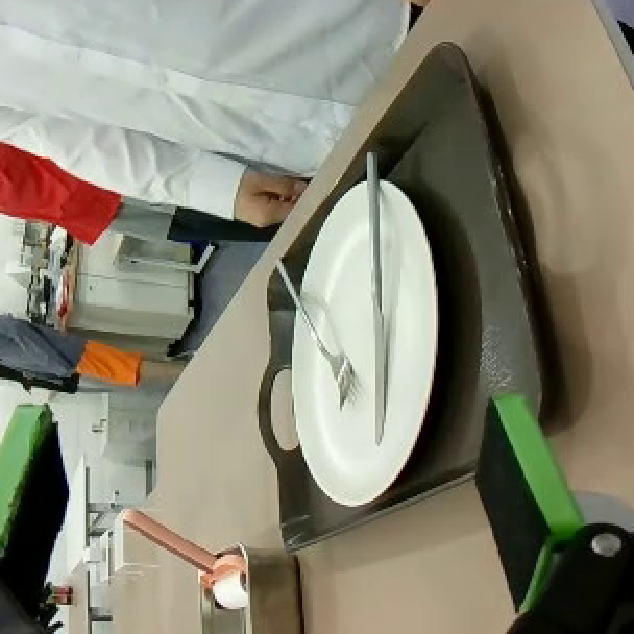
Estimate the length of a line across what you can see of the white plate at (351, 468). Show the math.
Real size ≈ 25.4 cm
Opposite edges: (364, 184), (364, 503)
Size in the image = 503 - 184 = 319 px
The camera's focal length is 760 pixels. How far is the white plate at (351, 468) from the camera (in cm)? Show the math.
Depth = focal length × real size / size in the image = 760 × 25.4 / 319 = 60.5 cm
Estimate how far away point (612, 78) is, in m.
0.389
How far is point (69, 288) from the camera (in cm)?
450.5
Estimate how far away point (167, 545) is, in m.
0.736
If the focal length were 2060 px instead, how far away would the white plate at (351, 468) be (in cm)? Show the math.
Depth = focal length × real size / size in the image = 2060 × 25.4 / 319 = 164.0 cm
